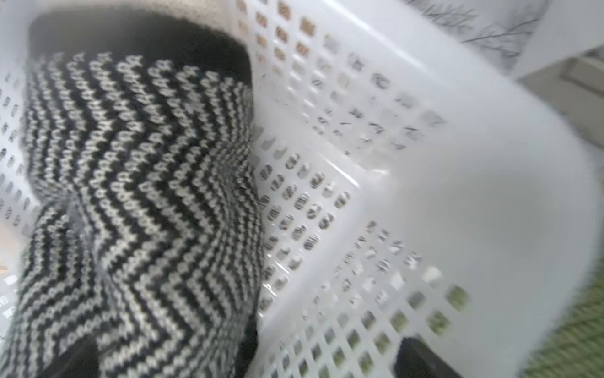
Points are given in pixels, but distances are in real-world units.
* **the spot at 400,356 to the spot at 21,172 dist:** 27.5 cm
* **the spot at 351,178 to the spot at 53,178 dist:** 16.1 cm
* **the spot at 319,304 to the spot at 19,334 dist:** 15.7 cm
* **depth to the spot at 86,228:** 11.5 cm
* **camera-to-spot at 319,304 distance:** 20.1 cm
* **farther-by the spot at 351,178 vs the spot at 19,334:** 8.9 cm
* **lens-to-spot at 400,356 distance:** 10.2 cm
* **the spot at 21,172/the spot at 53,178 farther from lens:** the spot at 21,172
